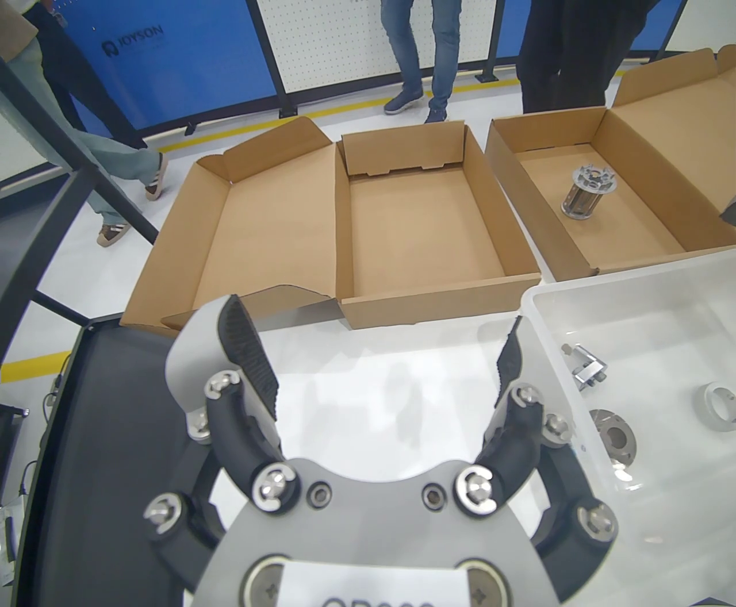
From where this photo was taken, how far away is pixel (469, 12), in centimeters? 140.4cm or so.
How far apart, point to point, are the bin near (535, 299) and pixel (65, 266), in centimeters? About 204.9cm, straight-line.
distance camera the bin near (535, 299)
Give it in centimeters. 24.7cm.
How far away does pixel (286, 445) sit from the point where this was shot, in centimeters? It's 28.4cm away.
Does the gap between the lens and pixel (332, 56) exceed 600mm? yes
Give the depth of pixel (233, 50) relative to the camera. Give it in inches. 56.8in.
